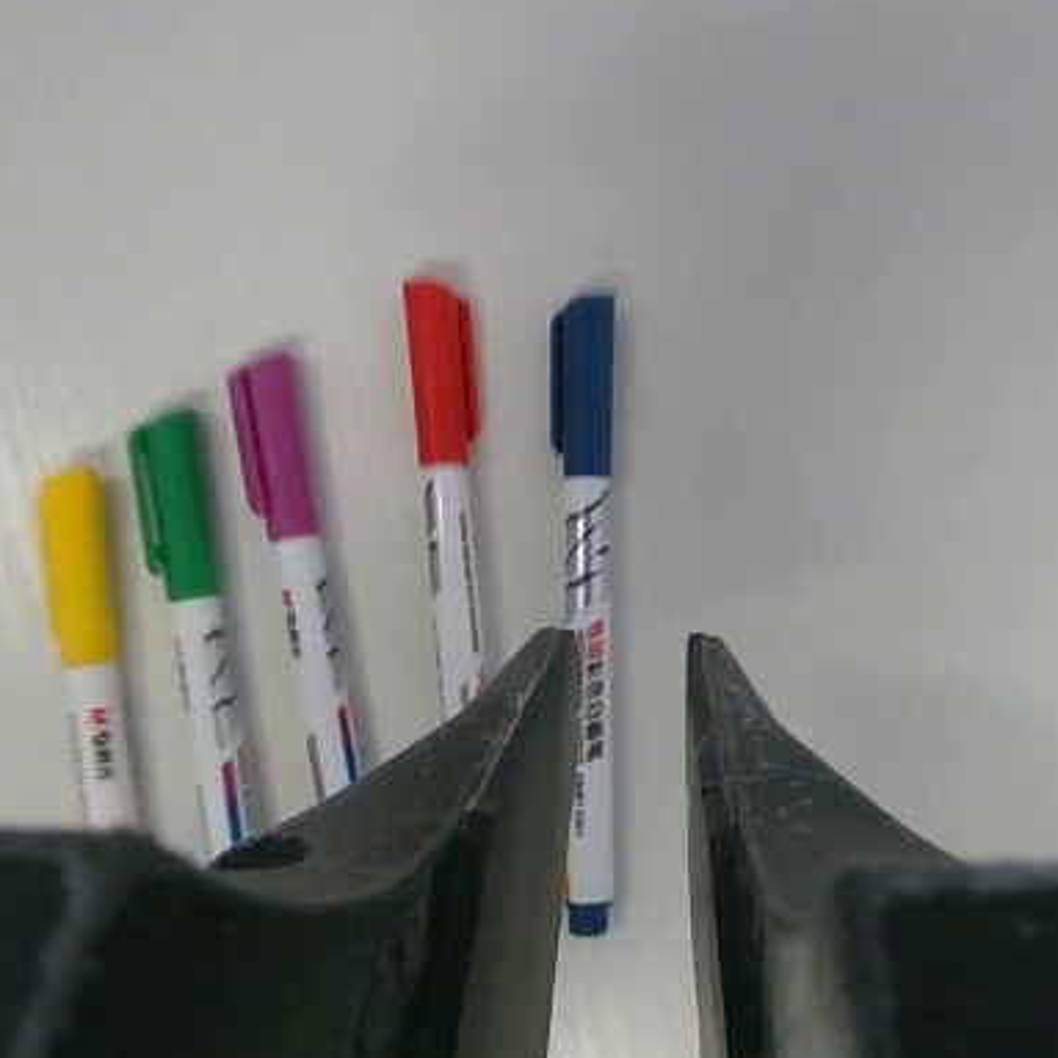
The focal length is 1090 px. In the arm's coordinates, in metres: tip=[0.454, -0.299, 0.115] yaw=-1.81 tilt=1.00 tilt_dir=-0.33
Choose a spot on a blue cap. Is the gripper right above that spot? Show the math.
Blue cap: pixel (584, 324)
Spot straight below the gripper: (634, 663)
Offset right in the picture ≈ -0.012 m
Offset up in the picture ≈ 0.074 m
Picture right, in the arm's axes = (cos(yaw), sin(yaw)) = (cos(-1.81), sin(-1.81)) = (-0.237, -0.972)
Picture up, in the arm's axes = (-sin(yaw), cos(yaw)) = (0.972, -0.237)
Move = offset right * picture right + offset up * picture up = -0.012 * (-0.237, -0.972) + 0.074 * (0.972, -0.237) = (0.075, -0.006) m
Target = tip + move = (0.454, -0.299) + (0.075, -0.006) = (0.529, -0.305) m
Length of the move = sqrt(0.075^2 + (-0.006)^2) = 0.075 m
Lined up (within 0.02 m)? 0.075 >= 0.02, so no
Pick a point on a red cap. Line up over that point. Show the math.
Red cap: pixel (437, 319)
Spot straight below the gripper: (634, 663)
Offset right in the picture ≈ -0.044 m
Offset up in the picture ≈ 0.075 m
Picture right, in the arm's axes = (cos(yaw), sin(yaw)) = (cos(-1.81), sin(-1.81)) = (-0.237, -0.972)
Picture up, in the arm's axes = (-sin(yaw), cos(yaw)) = (0.972, -0.237)
Move = offset right * picture right + offset up * picture up = -0.044 * (-0.237, -0.972) + 0.075 * (0.972, -0.237) = (0.083, 0.025) m
Target = tip + move = (0.454, -0.299) + (0.083, 0.025) = (0.537, -0.274) m
Length of the move = sqrt(0.083^2 + 0.025^2) = 0.087 m
Lined up to begin with (within 0.02 m)? 0.087 >= 0.02, so no
